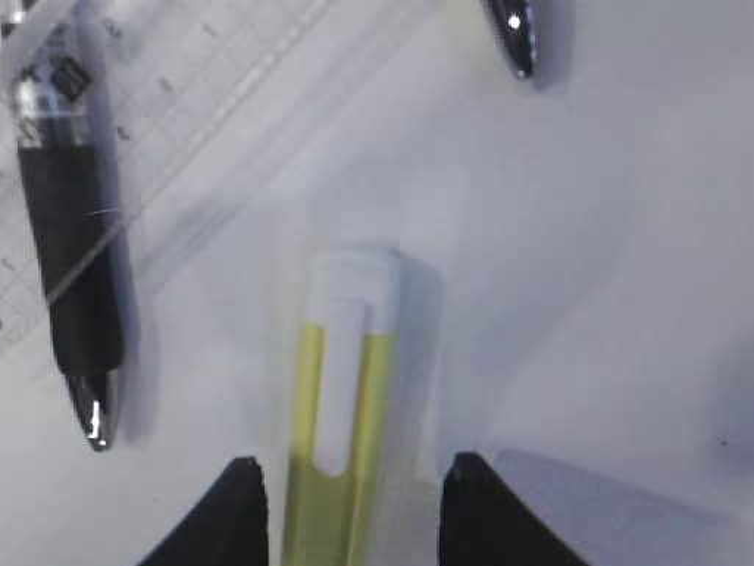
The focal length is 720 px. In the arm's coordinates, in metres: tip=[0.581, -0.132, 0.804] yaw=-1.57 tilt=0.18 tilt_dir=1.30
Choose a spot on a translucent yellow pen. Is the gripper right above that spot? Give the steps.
Translucent yellow pen: pixel (329, 515)
Where the gripper would land: (348, 475)
Error right in the picture ≈ -0.003 m
Error up in the picture ≈ -0.007 m
Picture right, in the arm's axes = (cos(yaw), sin(yaw)) = (cos(-1.57), sin(-1.57)) = (0.001, -1.000)
Picture up, in the arm's axes = (-sin(yaw), cos(yaw)) = (1.000, 0.001)
Move = error right × picture right + error up × picture up = -0.003 × (0.001, -1.000) + (-0.007) × (1.000, 0.001) = (-0.007, 0.003) m
Target = tip + move = (0.581, -0.132) + (-0.007, 0.003) = (0.574, -0.129) m
Distance to move = √((-0.007)² + 0.003²) = 0.008 m
Lined up (within 0.02 m)? 0.008 < 0.02, so yes
